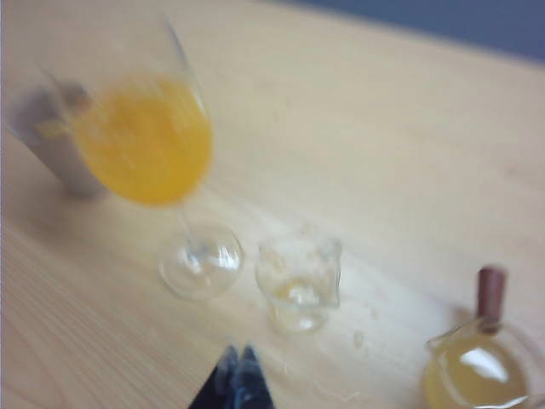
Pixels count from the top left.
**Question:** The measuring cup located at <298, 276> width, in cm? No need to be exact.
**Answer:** approx. 7 centimeters

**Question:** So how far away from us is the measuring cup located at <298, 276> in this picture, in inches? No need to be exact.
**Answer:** approx. 13 inches

